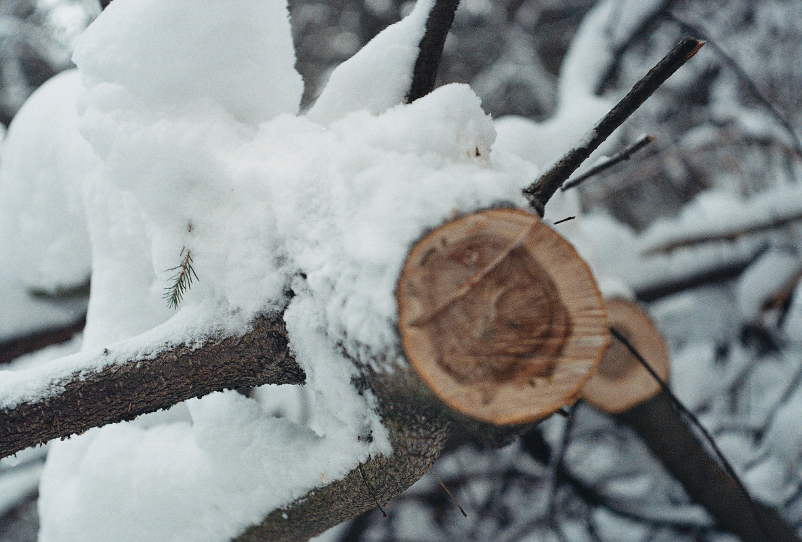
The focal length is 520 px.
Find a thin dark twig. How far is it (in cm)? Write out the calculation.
Location: (700, 427)
Opposite edges: (611, 327), (771, 538)
Apparent size = sqrt((771 - 611)^2 + (538 - 327)^2) = 265 px
Real size: about 21.9 cm
Depth = focal length * real size / apparent size = 520 * 21.9 / 265 = 43.0 cm
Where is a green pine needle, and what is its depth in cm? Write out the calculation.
Location: (180, 280)
Opposite edges: (171, 307), (191, 250)
Apparent size = sqrt((191 - 171)^2 + (307 - 250)^2) = 60 px
Real size: about 4.7 cm
Depth = focal length * real size / apparent size = 520 * 4.7 / 60 = 40.7 cm
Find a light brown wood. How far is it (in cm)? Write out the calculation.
Location: (500, 316)
Opposite edges: (438, 228), (565, 404)
Apparent size = sqrt((565 - 438)^2 + (404 - 228)^2) = 217 px
Real size: about 12.3 cm
Depth = focal length * real size / apparent size = 520 * 12.3 / 217 = 29.5 cm
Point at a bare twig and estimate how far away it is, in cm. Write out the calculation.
Location: (609, 124)
Opposite edges: (530, 202), (697, 39)
Apparent size = sqrt((697 - 530)^2 + (202 - 39)^2) = 233 px
Real size: about 15.5 cm
Depth = focal length * real size / apparent size = 520 * 15.5 / 233 = 34.6 cm
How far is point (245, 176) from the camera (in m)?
0.391
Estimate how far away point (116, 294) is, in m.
0.542
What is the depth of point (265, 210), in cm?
38.5
